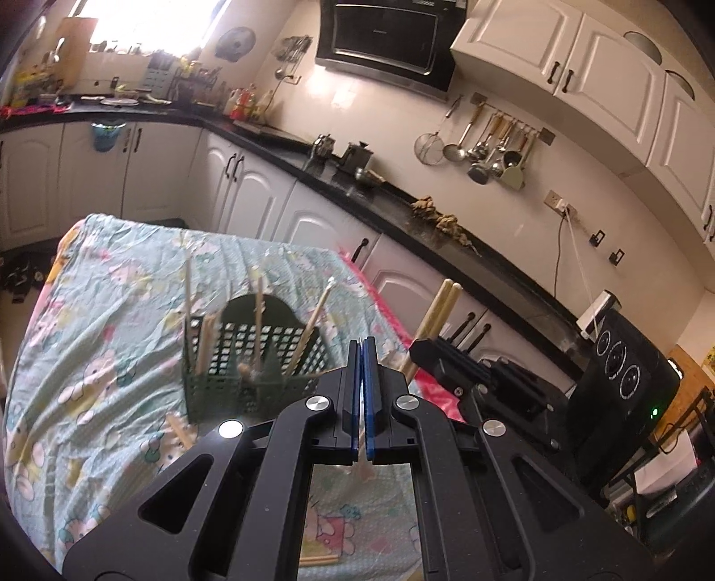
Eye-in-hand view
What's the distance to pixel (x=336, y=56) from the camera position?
1183 mm.
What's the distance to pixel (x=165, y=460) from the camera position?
206 mm.
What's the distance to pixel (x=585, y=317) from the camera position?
868 mm.
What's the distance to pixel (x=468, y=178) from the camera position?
1140 mm.
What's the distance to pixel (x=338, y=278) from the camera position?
731 mm.
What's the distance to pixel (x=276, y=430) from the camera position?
65 mm.
